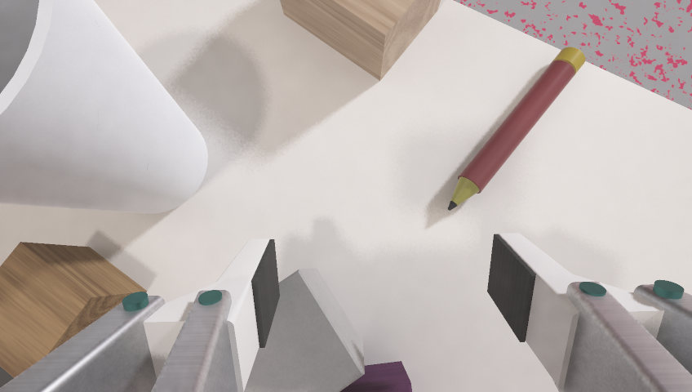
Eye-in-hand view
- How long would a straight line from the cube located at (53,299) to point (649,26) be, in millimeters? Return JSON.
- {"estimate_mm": 286}
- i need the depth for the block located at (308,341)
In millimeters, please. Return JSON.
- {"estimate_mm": 110}
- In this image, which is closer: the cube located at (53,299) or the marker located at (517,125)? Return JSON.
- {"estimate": "cube"}
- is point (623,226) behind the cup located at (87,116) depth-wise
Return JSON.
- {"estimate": true}
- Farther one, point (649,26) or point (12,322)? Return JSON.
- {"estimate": "point (649,26)"}
